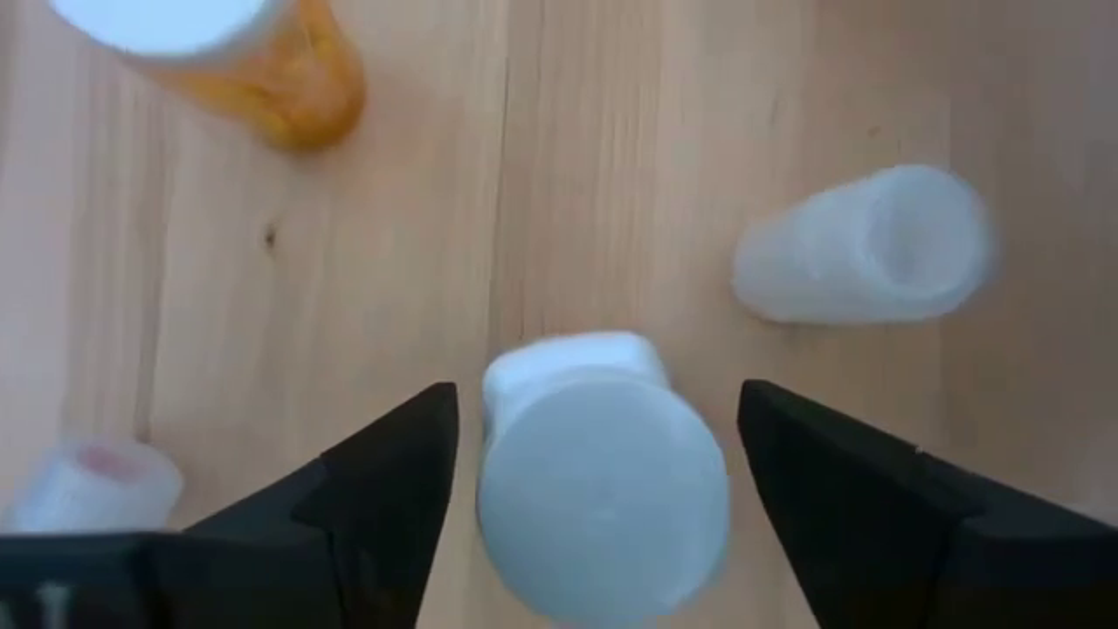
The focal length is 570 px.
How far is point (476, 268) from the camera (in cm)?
16.8
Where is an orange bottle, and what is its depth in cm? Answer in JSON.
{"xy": [262, 63], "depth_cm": 11.6}
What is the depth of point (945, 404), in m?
0.17
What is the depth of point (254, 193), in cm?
16.5
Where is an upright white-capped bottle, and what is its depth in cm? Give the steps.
Location: (601, 481)
Edges: (479, 480), (727, 480)
Size in the image = 727 - 479 = 248 px
Real size ≈ 3.6 cm
Distance from the camera = focal length · real size / size in the image = 570 · 3.6 / 248 = 8.3 cm
